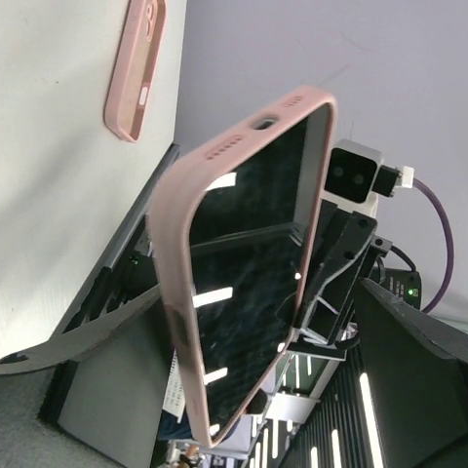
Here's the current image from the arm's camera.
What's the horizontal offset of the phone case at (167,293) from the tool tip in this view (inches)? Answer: 1.0 inches to the left.
